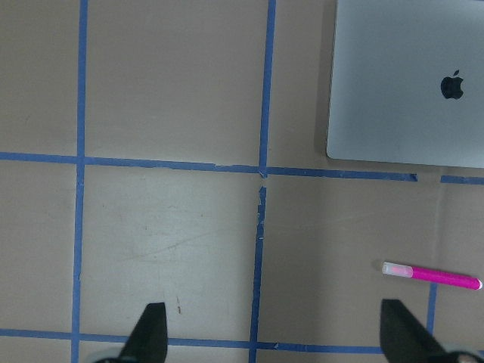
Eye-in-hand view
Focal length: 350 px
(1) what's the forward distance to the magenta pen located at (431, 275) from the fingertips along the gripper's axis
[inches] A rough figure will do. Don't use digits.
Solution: Twelve inches
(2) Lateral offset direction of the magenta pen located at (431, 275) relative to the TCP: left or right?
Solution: Right
